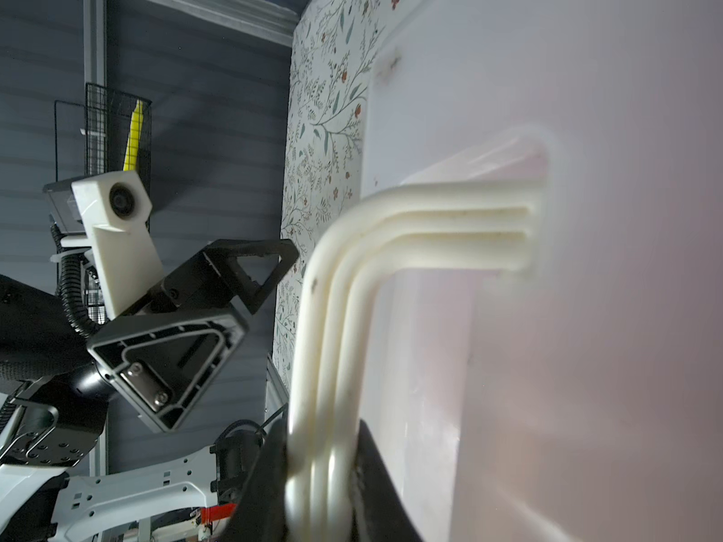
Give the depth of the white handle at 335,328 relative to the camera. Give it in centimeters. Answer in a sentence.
The distance from the camera to the white handle at 335,328 is 7.6 cm.
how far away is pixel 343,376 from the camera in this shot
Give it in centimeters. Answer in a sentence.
Pixel 343,376 appears at a camera distance of 7.7 cm.
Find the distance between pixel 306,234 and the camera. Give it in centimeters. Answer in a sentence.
From where the picture was taken, pixel 306,234 is about 53.7 cm away.
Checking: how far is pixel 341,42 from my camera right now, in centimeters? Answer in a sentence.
Relative to the camera, pixel 341,42 sits at a depth of 42.4 cm.
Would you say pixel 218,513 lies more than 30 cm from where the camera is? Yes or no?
Yes.
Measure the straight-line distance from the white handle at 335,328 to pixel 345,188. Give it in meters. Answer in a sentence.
Taking depth into account, the white handle at 335,328 and pixel 345,188 are 0.352 m apart.
